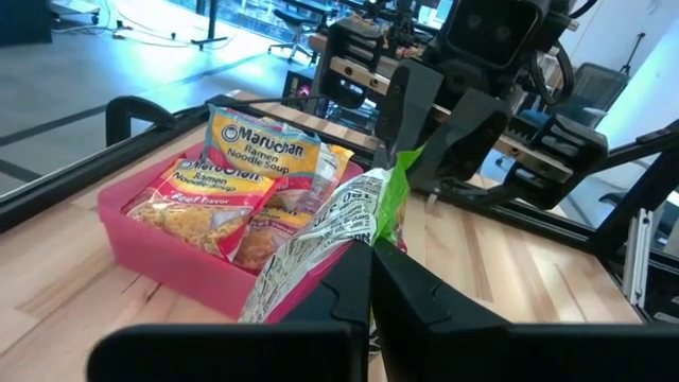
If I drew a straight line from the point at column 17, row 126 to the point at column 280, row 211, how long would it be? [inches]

89.0 in

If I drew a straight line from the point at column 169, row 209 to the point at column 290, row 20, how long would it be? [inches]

175.3 in

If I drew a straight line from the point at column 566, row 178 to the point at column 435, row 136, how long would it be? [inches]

3.5 in

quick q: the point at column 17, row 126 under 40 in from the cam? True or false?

false

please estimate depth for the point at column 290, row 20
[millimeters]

4173 mm

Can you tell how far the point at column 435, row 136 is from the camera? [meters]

0.185 m

